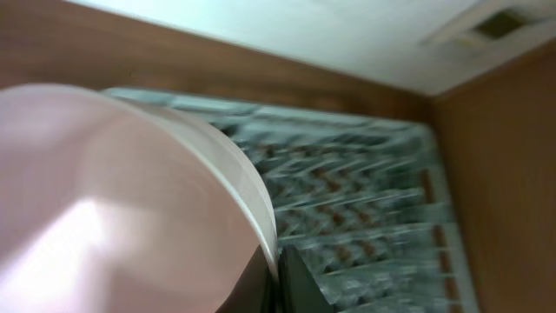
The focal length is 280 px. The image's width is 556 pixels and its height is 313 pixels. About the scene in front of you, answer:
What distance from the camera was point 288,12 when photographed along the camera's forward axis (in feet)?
1.375

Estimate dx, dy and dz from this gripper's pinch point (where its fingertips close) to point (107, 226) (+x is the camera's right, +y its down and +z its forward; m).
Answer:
(-0.072, -0.004, 0.026)

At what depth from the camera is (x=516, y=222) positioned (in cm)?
53.9

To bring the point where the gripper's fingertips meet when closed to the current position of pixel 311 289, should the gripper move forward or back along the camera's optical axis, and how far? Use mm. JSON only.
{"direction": "back", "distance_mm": 32}

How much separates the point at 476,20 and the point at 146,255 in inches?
22.73

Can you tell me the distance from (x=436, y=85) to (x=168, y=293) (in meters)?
0.727

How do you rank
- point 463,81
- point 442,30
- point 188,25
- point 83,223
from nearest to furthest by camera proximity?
point 83,223, point 188,25, point 442,30, point 463,81

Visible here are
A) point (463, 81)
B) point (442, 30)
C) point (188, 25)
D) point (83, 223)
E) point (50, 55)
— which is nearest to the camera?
point (83, 223)

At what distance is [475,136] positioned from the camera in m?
0.616

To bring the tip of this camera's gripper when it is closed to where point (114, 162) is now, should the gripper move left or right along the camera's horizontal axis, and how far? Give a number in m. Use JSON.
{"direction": "left", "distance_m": 0.067}

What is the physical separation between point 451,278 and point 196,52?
0.529m

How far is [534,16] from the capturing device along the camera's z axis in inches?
17.95

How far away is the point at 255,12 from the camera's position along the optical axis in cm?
41.4

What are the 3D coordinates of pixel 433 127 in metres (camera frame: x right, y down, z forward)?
(0.384, -0.069, 0.683)

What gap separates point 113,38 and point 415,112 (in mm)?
620

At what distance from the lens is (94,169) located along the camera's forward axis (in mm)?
117

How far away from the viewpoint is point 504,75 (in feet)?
1.902

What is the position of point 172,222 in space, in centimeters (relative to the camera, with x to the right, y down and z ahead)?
(-4.5, 2.9, 12.3)

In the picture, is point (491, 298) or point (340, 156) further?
point (491, 298)

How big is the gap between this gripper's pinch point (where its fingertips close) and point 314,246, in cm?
33.7

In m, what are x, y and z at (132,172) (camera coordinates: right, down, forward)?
(-0.061, 0.007, 0.119)

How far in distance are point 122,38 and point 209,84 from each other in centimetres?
13.0

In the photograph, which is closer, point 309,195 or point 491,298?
point 309,195

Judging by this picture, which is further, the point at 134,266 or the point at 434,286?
the point at 434,286

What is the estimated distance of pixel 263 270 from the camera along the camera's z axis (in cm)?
7.3

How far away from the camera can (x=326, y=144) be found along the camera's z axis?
46.7cm

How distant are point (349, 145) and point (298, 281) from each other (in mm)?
437
